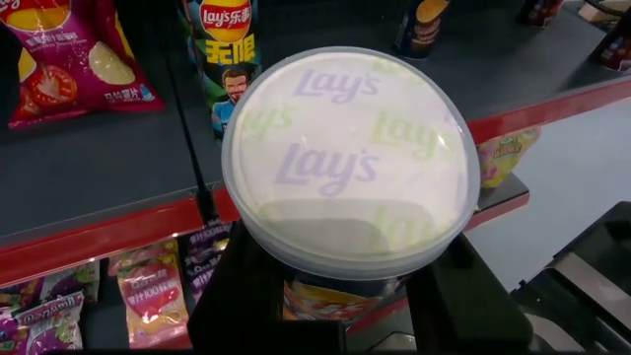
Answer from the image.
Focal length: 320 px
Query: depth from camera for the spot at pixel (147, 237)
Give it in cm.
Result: Approx. 32.8 cm.
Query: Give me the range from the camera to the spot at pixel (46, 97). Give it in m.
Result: Approx. 0.357 m.
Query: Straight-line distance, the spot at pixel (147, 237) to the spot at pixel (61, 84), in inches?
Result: Approx. 8.0 in.
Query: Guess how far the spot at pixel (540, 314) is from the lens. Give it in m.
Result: Approx. 0.446 m.
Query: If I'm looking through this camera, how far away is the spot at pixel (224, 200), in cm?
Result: Approx. 34.4 cm.
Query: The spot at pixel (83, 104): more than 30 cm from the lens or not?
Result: Yes.
